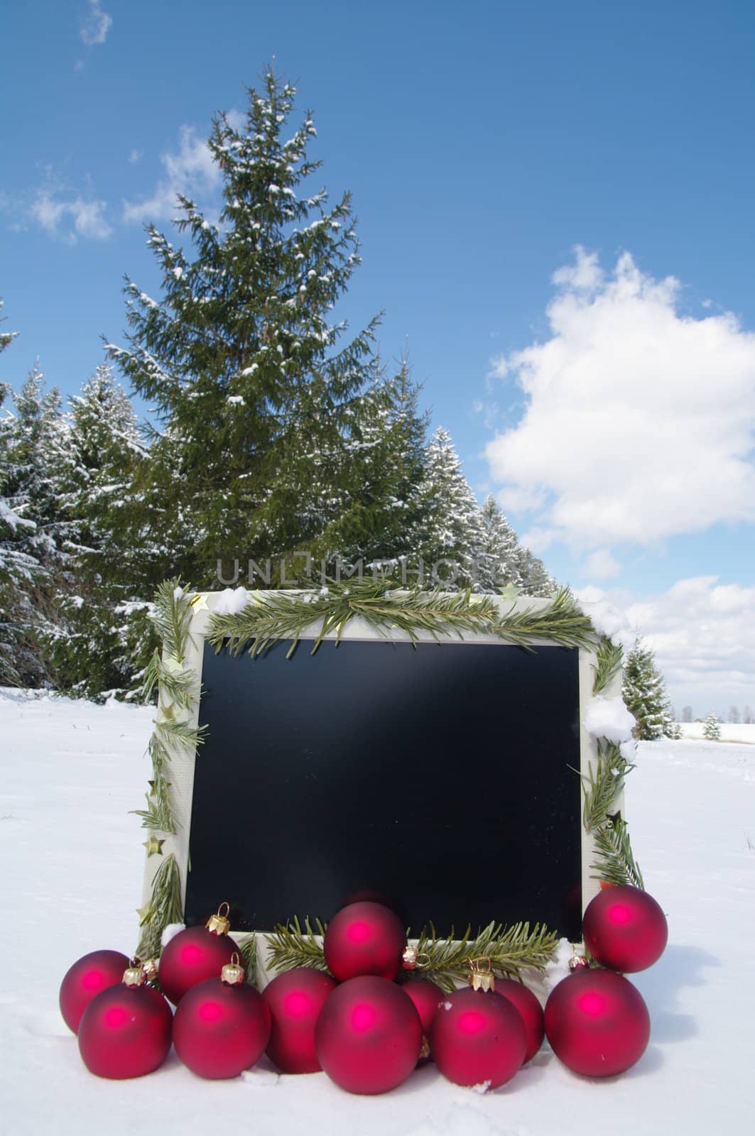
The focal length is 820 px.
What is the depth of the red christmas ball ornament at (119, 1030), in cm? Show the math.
Endpoints: (122, 981), (122, 1080)
Real size ≈ 6.6 cm
Apparent size = 1080 - 981 = 99 px
Distance = focal length · real size / apparent size = 820 · 6.6 / 99 = 54.7 cm
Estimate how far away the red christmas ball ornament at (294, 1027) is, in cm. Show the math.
Endpoints: (302, 968), (284, 1073)
Real size ≈ 7.5 cm
Apparent size = √((302 - 284)² + (1073 - 968)²) = 107 px
Distance = focal length · real size / apparent size = 820 · 7.5 / 107 = 57.5 cm
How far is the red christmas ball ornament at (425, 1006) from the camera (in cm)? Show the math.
Endpoints: (403, 981), (429, 1033)
Real size ≈ 4.2 cm
Apparent size = √((429 - 403)² + (1033 - 981)²) = 58 px
Distance = focal length · real size / apparent size = 820 · 4.2 / 58 = 59.4 cm
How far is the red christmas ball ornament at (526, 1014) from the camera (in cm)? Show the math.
Endpoints: (498, 978), (531, 1059)
Real size ≈ 6.3 cm
Apparent size = √((531 - 498)² + (1059 - 978)²) = 87 px
Distance = focal length · real size / apparent size = 820 · 6.3 / 87 = 59.4 cm
